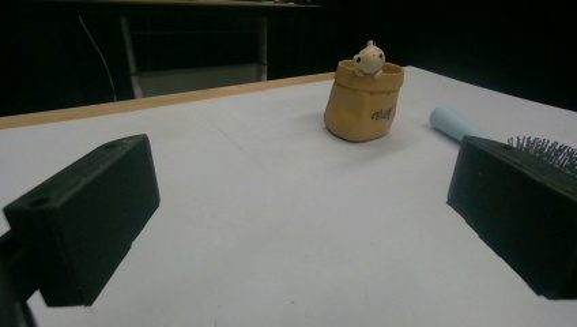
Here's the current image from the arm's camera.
> Before I do anything, I need to know how wide the pot @ (364, 102) is.
[1] 4.1 cm
[2] 12.7 cm
[3] 7.3 cm
[4] 2.4 cm
[3] 7.3 cm
> Tell me the distance from the camera to the pot @ (364, 102).
[1] 31.4 cm
[2] 15.9 cm
[1] 31.4 cm
